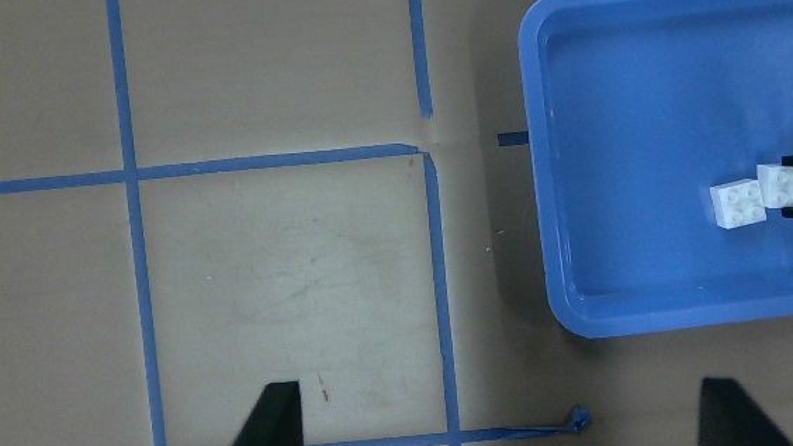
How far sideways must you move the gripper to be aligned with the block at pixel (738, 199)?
Right: 207 mm.
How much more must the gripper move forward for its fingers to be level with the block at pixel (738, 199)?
Approximately 349 mm.
